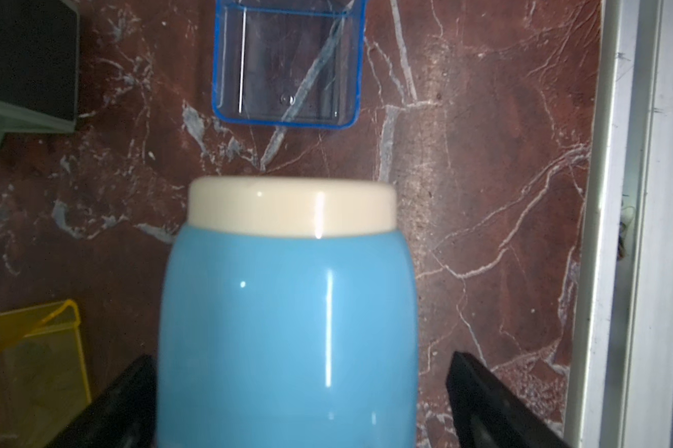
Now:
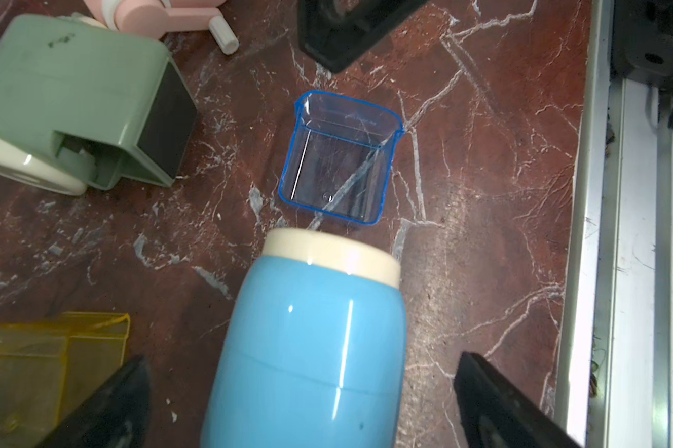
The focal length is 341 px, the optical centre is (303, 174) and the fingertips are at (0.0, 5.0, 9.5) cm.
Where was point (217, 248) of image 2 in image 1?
[159, 196]
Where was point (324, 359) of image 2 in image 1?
[300, 380]
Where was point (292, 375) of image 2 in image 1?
[257, 419]
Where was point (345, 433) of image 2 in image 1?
out of view
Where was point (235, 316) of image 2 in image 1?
[162, 334]
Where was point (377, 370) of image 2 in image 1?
[382, 366]
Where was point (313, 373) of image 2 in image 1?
[289, 406]
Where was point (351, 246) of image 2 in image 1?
[318, 192]
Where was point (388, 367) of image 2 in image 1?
[397, 353]
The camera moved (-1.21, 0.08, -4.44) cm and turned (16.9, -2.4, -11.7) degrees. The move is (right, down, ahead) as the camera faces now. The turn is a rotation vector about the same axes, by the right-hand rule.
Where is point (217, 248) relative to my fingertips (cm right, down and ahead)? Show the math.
Match in image 1: (159, 196)
Lens distortion: small
Without the rotation = (159, 196) rotated by (-16.9, 2.4, 11.7) degrees = (157, 270)
Parallax in x = 157 - 217 = -60 px
Pixels from centre = 157 - 303 = -146 px
Depth = (focal length × move right - pixels from centre × move ahead) / parallax = (341 × (-1.21) - (-146) × (-4.44)) / (-60) = (-412.61 - 648.24) / (-60) = -1060.85 / (-60) = 17.7 cm
Right of the camera ≈ -4.5 cm
Down from the camera ≈ 3.6 cm
From the fingertips = (right, down, depth) - fingertips = (-4.5, 3.6, 17.7) - (0.0, 5.0, 9.5) = (-4.5, -1.4, 8.2) cm
Would closing now pinch that exact spot? no
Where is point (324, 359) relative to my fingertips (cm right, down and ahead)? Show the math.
Match in image 1: (300, 380)
Lens distortion: small
Without the rotation = (300, 380) rotated by (-16.9, 2.4, 11.7) degrees = (250, 546)
Parallax in y = 546 - 359 = 187 px
Pixels from centre = 546 - 174 = 372 px
Depth = (focal length × move down - pixels from centre × move ahead) / parallax = (341 × 0.08 - 372 × (-4.44)) / 187 = (27.28 - (-1651.68)) / 187 = 1678.96 / 187 = 9.0 cm
Right of the camera ≈ 0.5 cm
Down from the camera ≈ 4.6 cm
From the fingertips = (right, down, depth) - fingertips = (0.5, 4.6, 9.0) - (0.0, 5.0, 9.5) = (0.5, -0.4, -0.5) cm
Would closing now pinch that exact spot? yes
